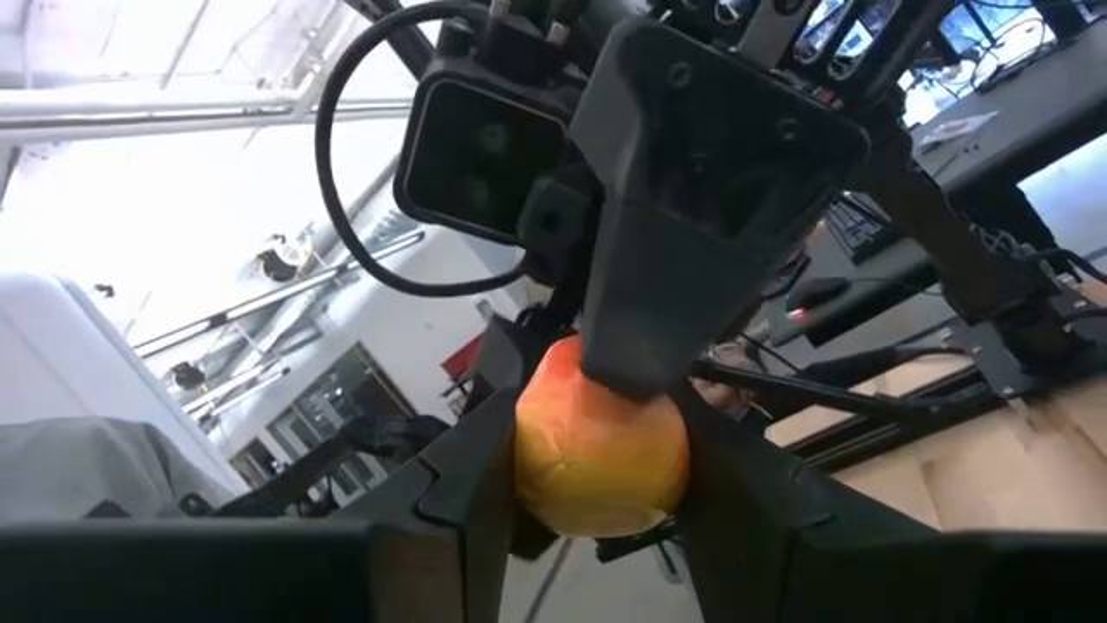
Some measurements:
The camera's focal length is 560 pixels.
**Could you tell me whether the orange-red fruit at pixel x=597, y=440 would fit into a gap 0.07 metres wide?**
yes

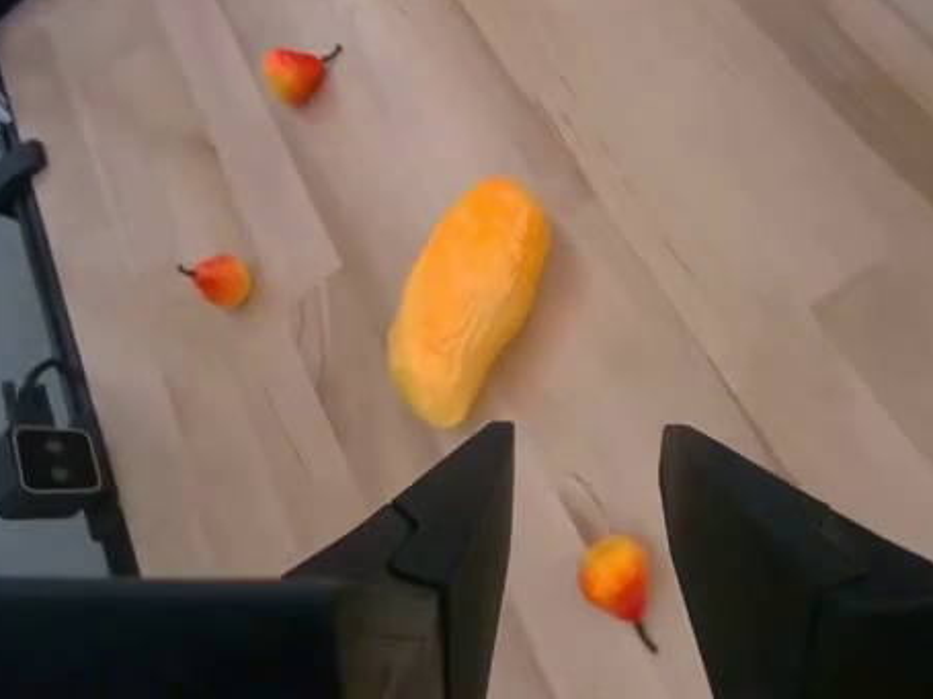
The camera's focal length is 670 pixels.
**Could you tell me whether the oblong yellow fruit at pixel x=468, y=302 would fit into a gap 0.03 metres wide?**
no

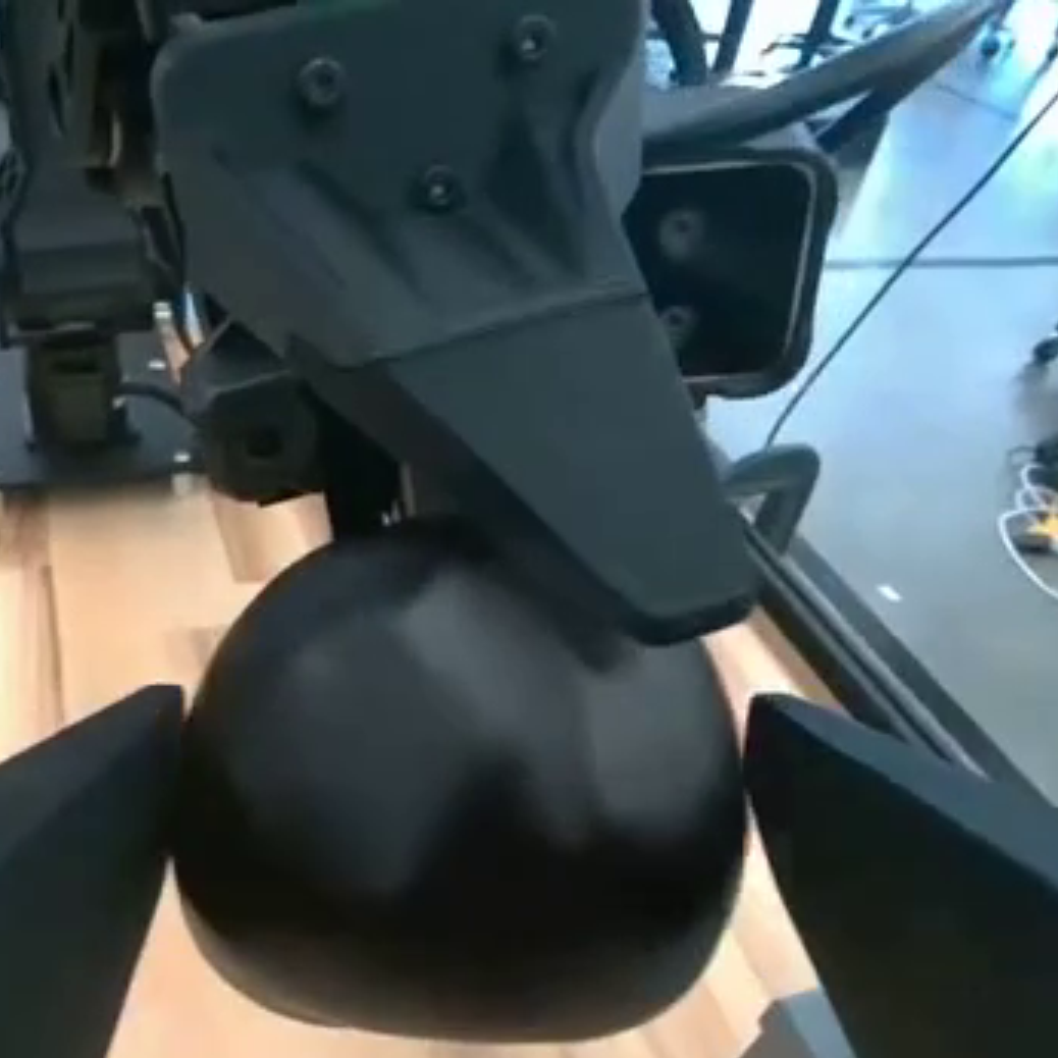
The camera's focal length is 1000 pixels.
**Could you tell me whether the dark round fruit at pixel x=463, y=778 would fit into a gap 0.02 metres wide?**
no

